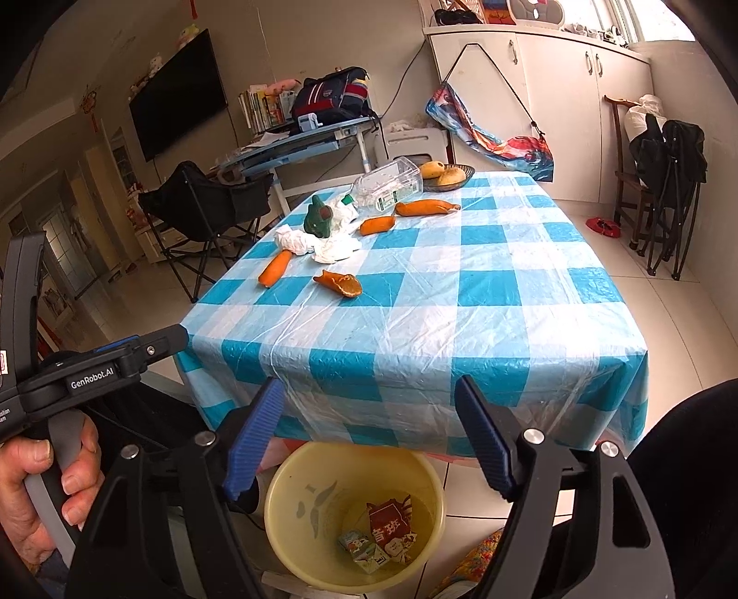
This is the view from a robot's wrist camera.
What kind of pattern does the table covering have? Blue and white checks
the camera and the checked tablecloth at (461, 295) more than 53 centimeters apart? no
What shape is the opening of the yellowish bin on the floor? Round
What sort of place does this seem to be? A room in a home
